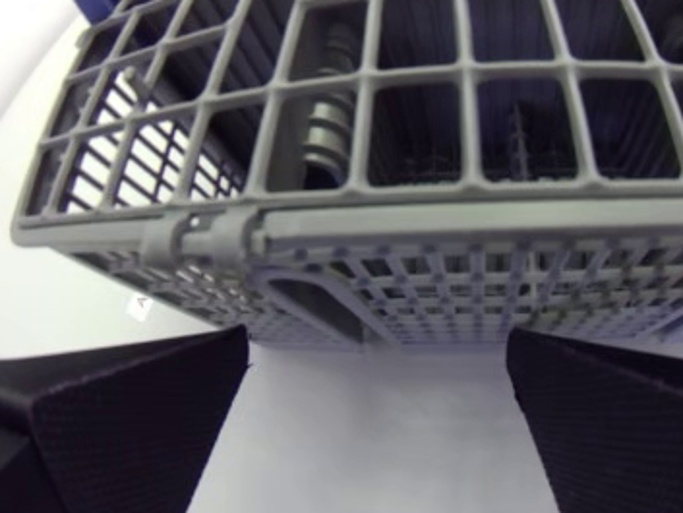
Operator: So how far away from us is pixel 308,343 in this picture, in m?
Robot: 0.165 m
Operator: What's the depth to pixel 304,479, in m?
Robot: 0.155 m
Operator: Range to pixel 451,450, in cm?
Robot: 14.4 cm
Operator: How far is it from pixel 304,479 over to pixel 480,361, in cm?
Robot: 8.1 cm
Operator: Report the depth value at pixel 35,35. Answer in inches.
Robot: 15.0 in
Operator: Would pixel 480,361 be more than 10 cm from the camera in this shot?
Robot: yes
